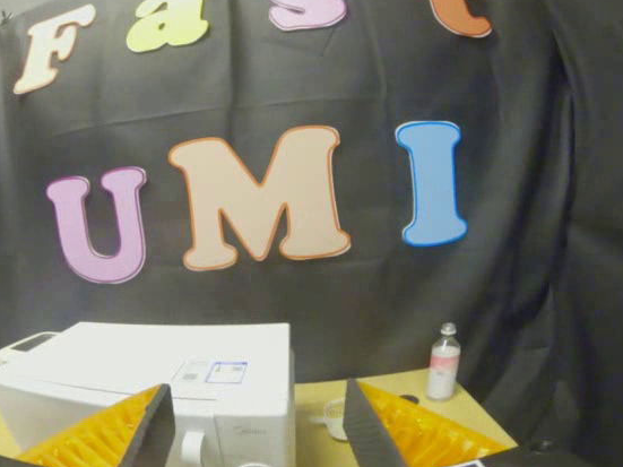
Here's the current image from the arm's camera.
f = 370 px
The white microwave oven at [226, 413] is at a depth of 32.7 cm.
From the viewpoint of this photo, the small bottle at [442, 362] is 65.8 cm away.
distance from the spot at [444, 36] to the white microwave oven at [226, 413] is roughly 98.8 cm
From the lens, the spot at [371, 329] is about 81.2 cm away.
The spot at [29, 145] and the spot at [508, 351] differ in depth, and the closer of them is the spot at [29, 145].
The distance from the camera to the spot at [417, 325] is 81.5 cm.
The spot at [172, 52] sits 74.5 cm from the camera.
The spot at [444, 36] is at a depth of 76.1 cm.
